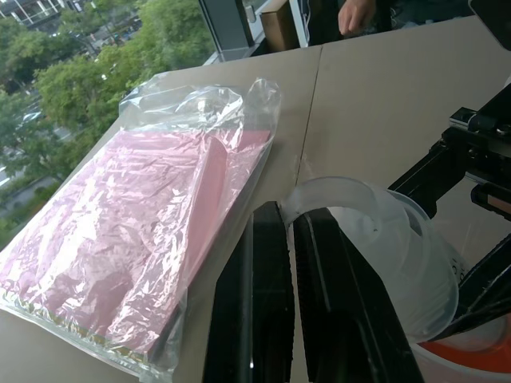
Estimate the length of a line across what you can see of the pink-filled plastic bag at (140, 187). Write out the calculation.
Real size ≈ 32.0 cm
Opposite edges: (73, 344), (184, 88)
Size in pixels = sqrt((184 - 73)^2 + (344 - 88)^2) = 279 px
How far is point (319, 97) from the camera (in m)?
0.43
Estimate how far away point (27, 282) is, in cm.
32.8
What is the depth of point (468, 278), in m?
0.11
